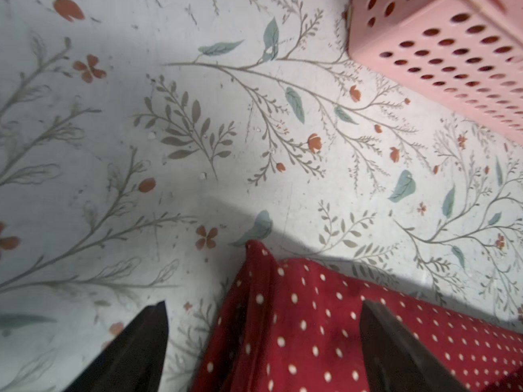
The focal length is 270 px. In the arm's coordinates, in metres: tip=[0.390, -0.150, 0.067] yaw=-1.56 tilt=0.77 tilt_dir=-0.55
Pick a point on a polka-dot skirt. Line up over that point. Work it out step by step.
Polka-dot skirt: pixel (283, 354)
Going straight down, the gripper lands at: (215, 283)
Error right in the picture ≈ 0.018 m
Error up in the picture ≈ -0.020 m
Picture right, in the arm's axes = (cos(yaw), sin(yaw)) = (cos(-1.56), sin(-1.56)) = (0.011, -1.000)
Picture up, in the arm's axes = (-sin(yaw), cos(yaw)) = (1.000, 0.011)
Move = error right · picture right + error up · picture up = 0.018 · (0.011, -1.000) + (-0.020) · (1.000, 0.011) = (-0.020, -0.018) m
Goal = tip + move = (0.390, -0.150) + (-0.020, -0.018) = (0.370, -0.168) m
Distance to move = √((-0.020)² + (-0.018)²) = 0.027 m
Lined up to begin with (within 0.02 m)? 0.027 ≥ 0.02, so no
